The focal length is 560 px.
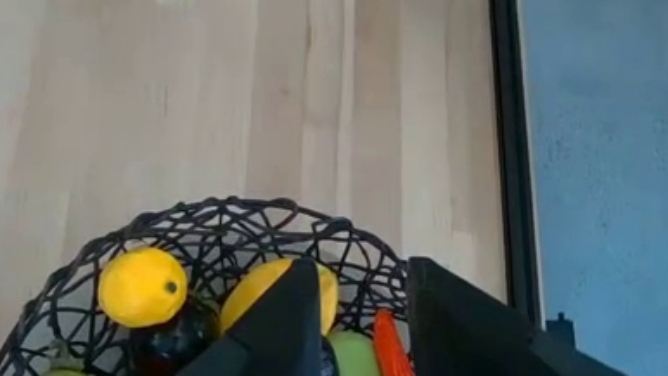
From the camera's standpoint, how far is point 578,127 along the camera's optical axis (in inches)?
62.45

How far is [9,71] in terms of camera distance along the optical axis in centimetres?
45.4

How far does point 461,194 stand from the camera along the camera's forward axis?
534 millimetres

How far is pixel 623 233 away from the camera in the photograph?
1530 mm

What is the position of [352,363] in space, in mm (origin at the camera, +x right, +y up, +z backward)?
(12, -120, -385)

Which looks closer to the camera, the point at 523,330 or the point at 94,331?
the point at 523,330

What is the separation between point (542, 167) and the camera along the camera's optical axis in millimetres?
1513

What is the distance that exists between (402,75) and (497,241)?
7.17 inches

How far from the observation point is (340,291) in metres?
0.435

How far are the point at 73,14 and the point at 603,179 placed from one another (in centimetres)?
144.7

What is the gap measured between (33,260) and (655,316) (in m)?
1.528

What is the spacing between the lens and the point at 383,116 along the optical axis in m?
0.535

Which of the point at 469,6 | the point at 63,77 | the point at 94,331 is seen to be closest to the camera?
the point at 94,331

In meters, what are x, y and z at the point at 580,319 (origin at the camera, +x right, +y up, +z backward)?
(0.612, -0.328, -1.424)

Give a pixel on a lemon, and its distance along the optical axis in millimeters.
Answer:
(144, 285), 333 millimeters

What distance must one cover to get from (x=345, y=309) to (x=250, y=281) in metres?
0.082

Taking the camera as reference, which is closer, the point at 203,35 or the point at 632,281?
the point at 203,35

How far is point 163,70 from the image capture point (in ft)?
1.609
